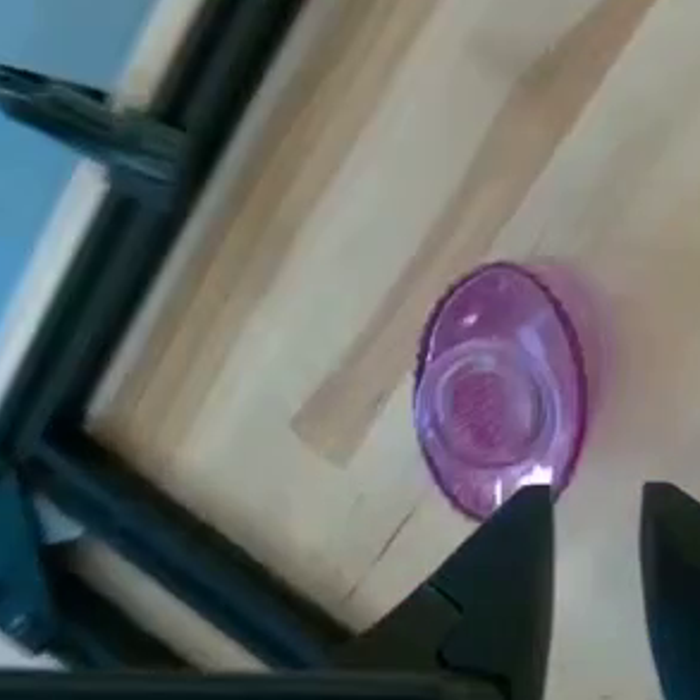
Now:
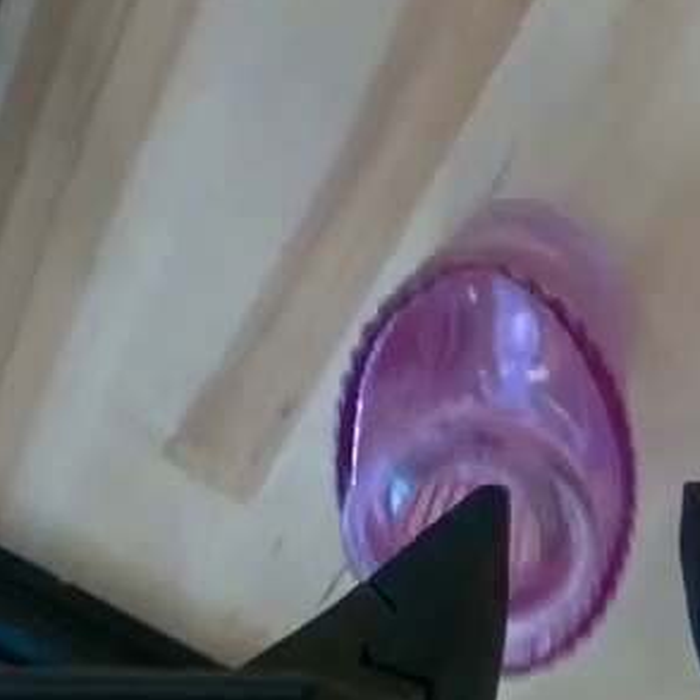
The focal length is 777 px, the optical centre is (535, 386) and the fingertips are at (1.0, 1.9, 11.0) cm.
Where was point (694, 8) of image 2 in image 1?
[664, 147]
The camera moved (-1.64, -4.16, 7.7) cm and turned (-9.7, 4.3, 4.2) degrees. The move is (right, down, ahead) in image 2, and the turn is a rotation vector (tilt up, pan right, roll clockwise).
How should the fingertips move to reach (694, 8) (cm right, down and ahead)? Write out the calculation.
Same point in image 1: (664, 147)
Lens distortion: small
With the camera's turn undone = (664, 147) rotated by (9.7, -4.3, -4.2) degrees = (588, -11)
Shift in x = 588 - 694 = -106 px
Pixels from centre = 588 - 535 = 53 px
Depth = (focal length * move right - pixels from centre * move ahead) / shift = (777 * (-1.64) - 53 * 7.7) / (-106) = (-1274.28 - 408.1) / (-106) = -1682.38 / (-106) = 15.9 cm
Right of the camera = (x - centre x) * depth / focal length = (694 - 535) * 15.9 / 777 = 3.3 cm
Down from the camera = (y - centre y) * depth / focal length = (8 - 386) * 15.9 / 777 = -7.7 cm
Offset = (right, down, depth) - fingertips = (3.3, -7.7, 15.9) - (1.0, 1.9, 11.0) = (2.3, -9.6, 4.9) cm
If I closed now, would that point be between the fingertips? no
